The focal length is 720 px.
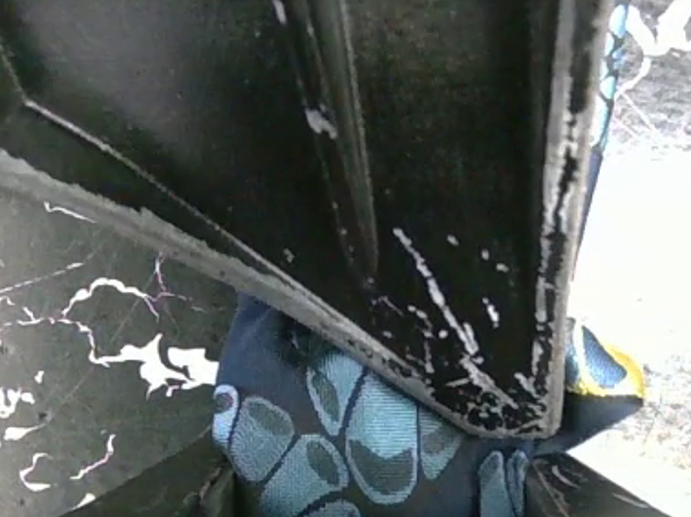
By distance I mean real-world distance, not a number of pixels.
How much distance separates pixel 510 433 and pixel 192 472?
44 mm

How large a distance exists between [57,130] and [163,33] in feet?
0.05

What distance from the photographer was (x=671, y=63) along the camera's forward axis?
0.15 m

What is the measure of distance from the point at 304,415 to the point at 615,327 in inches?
3.20

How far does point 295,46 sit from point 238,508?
0.07 m

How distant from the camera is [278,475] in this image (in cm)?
10.1

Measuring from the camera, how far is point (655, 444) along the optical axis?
0.15m

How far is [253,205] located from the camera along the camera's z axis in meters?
0.08

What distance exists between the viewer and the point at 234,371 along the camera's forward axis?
0.348ft

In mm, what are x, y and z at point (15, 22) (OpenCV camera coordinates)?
(-29, -21, 68)

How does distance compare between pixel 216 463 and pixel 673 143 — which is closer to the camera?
pixel 216 463

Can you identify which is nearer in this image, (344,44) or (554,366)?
(344,44)

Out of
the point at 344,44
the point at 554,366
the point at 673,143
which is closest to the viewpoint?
the point at 344,44

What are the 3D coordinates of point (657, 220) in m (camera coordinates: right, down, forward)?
(0.067, -0.008, 0.150)

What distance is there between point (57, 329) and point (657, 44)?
0.14m

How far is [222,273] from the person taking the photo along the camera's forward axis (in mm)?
80

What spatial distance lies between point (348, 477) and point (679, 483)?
0.297ft

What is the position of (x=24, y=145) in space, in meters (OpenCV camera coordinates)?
(-0.031, -0.011, 0.071)

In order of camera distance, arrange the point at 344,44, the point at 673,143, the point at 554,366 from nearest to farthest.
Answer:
the point at 344,44 < the point at 554,366 < the point at 673,143

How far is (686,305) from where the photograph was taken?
5.88 inches

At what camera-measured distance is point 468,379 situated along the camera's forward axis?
0.293ft

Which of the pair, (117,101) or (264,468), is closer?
(117,101)

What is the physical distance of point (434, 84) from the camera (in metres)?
0.07
